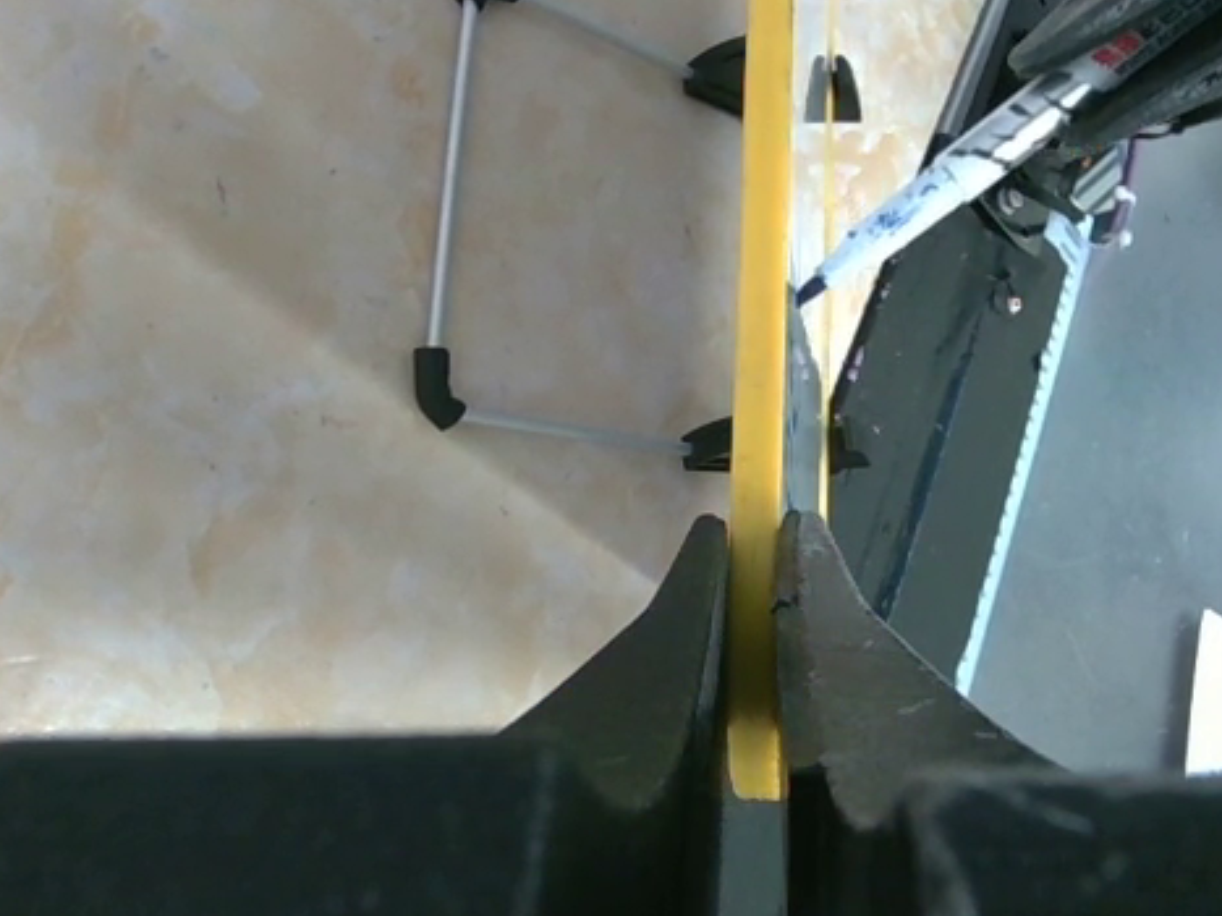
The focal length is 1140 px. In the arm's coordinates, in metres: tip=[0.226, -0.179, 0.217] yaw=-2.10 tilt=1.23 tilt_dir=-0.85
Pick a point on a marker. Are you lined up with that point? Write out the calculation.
Marker: pixel (1013, 132)
Going straight down, the gripper lands at: (246, 604)
Offset right in the picture: about 0.056 m
Offset up in the picture: about 0.076 m
Picture right, in the arm's axes = (cos(yaw), sin(yaw)) = (cos(-2.10), sin(-2.10)) = (-0.505, -0.863)
Picture up, in the arm's axes = (-sin(yaw), cos(yaw)) = (0.863, -0.505)
Move = offset right * picture right + offset up * picture up = 0.056 * (-0.505, -0.863) + 0.076 * (0.863, -0.505) = (0.037, -0.087) m
Goal = tip + move = (0.226, -0.179) + (0.037, -0.087) = (0.263, -0.266) m
Length of the move = sqrt(0.037^2 + (-0.087)^2) = 0.095 m
Lined up (within 0.02 m)? 0.095 >= 0.02, so no
